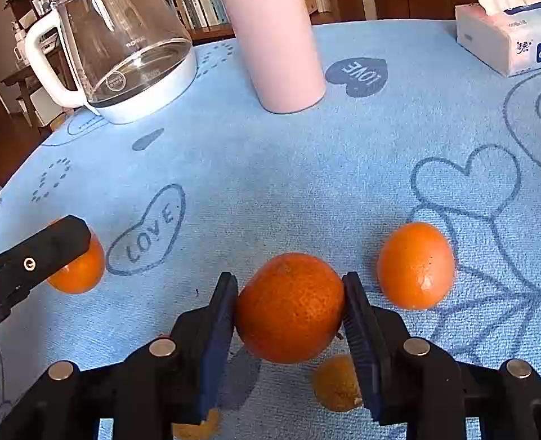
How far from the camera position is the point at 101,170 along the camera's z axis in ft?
1.027

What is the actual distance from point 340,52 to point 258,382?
1.086 ft

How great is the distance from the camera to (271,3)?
22.1 cm

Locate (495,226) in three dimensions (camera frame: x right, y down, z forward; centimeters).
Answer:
(12.5, 0.5, 16.4)

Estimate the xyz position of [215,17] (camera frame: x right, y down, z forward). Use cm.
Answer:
(-23.4, -81.8, 122.3)

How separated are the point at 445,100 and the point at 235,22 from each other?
0.599 ft

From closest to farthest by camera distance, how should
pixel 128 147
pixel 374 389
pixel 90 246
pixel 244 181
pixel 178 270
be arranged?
1. pixel 374 389
2. pixel 90 246
3. pixel 178 270
4. pixel 244 181
5. pixel 128 147

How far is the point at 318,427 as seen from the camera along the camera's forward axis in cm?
13.3

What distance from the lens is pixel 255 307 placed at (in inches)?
4.12

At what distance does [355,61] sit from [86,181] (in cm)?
29.9

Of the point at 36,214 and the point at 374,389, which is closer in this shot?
the point at 374,389

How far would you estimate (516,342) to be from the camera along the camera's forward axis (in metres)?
0.124

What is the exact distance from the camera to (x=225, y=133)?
294 millimetres

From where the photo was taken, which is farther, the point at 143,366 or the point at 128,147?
the point at 128,147

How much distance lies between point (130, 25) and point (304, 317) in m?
0.370

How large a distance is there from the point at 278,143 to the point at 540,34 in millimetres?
269

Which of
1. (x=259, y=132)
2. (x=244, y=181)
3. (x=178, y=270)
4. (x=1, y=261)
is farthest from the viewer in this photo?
(x=259, y=132)

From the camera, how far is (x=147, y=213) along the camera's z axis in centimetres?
25.6

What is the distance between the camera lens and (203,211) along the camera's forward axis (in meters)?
0.240

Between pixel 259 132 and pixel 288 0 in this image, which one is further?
pixel 259 132

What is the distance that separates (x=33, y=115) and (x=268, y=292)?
11.071ft

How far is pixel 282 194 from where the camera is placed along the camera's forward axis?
0.229m

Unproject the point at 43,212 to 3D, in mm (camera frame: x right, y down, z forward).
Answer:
(-231, -4, 297)
